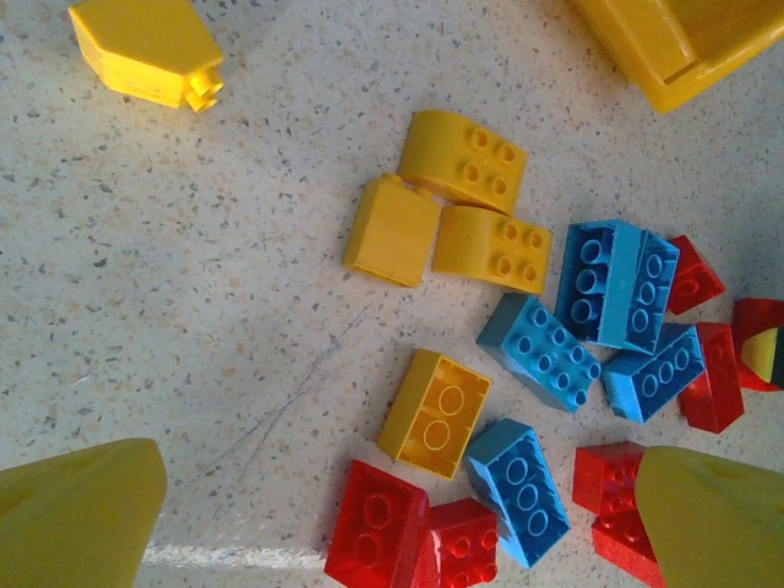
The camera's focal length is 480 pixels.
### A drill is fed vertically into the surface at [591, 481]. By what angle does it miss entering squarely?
around 88°

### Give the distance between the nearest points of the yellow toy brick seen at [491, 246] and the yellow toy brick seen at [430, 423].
around 35 millimetres

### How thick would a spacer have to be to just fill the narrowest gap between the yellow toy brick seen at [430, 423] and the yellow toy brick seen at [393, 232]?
around 30 millimetres

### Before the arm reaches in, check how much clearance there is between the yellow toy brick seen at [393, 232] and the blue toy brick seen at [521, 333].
around 49 millimetres

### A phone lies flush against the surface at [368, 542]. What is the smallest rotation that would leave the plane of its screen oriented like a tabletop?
around 55°

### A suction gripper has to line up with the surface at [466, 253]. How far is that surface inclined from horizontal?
around 41°

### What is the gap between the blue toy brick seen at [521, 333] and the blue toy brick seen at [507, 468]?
around 18 millimetres

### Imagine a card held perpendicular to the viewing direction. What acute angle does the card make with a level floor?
around 27°

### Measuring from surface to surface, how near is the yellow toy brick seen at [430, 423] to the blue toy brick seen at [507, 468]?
around 13 millimetres

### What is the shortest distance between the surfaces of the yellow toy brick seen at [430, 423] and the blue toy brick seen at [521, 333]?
around 14 millimetres

